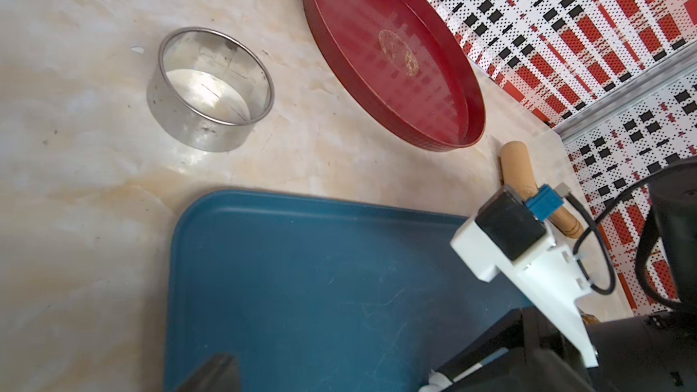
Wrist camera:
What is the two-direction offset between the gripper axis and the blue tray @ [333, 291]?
1.2 in to the left / 3.2 in down
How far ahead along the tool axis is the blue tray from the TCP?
About 4.5 in
